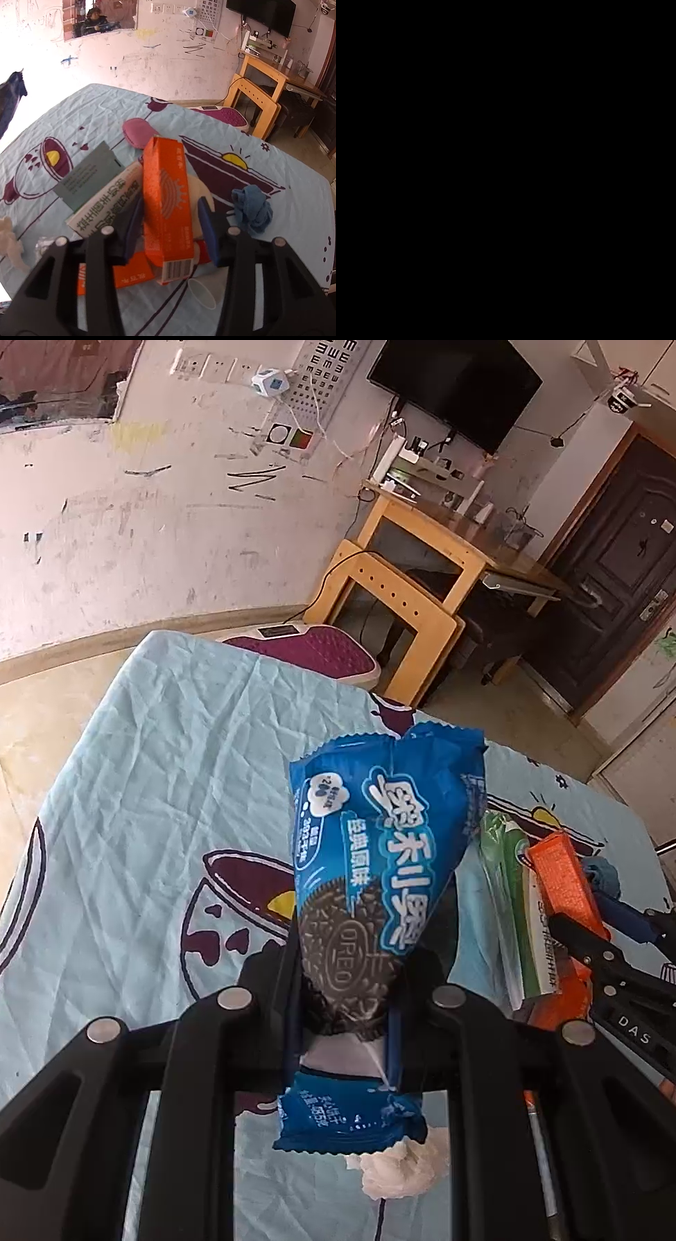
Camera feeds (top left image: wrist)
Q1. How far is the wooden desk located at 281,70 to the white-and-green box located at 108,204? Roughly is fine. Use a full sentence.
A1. From the wooden desk located at 281,70 to the white-and-green box located at 108,204 it is 166 centimetres.

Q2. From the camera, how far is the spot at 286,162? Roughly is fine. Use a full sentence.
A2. The range from the camera to the spot at 286,162 is 21 centimetres.

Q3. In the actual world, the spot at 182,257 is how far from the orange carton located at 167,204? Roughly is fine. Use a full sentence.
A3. The spot at 182,257 and the orange carton located at 167,204 are 4 centimetres apart.

